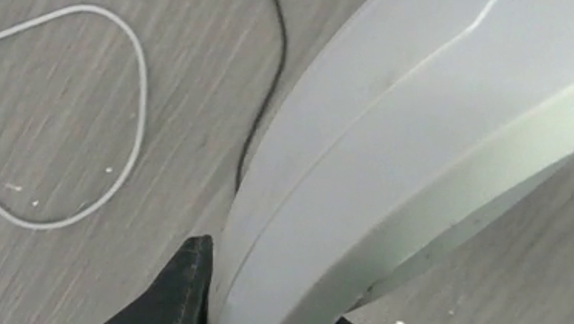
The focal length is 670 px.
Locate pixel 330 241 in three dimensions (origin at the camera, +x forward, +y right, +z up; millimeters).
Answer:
(72, 5, -9)

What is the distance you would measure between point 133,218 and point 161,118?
6.3 centimetres

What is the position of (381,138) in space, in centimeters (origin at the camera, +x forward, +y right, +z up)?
(7.2, 1.0, 0.3)

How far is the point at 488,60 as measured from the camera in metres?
0.069

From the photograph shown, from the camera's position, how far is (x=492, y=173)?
6.5cm

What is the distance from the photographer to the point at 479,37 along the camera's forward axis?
0.071 meters

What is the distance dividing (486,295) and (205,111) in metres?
0.182

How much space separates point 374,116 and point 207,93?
0.307 metres

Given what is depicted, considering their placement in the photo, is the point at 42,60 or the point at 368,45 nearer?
the point at 368,45

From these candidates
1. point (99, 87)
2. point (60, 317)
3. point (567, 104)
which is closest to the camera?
point (567, 104)

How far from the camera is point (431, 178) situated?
0.066m

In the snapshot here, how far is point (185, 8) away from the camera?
371mm

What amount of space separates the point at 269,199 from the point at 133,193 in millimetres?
319

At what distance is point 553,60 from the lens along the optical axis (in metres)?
0.064

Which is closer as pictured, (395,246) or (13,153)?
(395,246)

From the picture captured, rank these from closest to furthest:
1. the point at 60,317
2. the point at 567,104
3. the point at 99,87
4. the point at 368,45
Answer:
1. the point at 567,104
2. the point at 368,45
3. the point at 99,87
4. the point at 60,317

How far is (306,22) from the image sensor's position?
359mm

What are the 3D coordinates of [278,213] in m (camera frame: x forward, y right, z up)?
(0.081, -0.001, -0.006)

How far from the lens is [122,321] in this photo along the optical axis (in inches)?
3.62

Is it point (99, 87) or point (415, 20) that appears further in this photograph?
point (99, 87)

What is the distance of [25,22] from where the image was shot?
0.391 m

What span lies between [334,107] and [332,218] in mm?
16
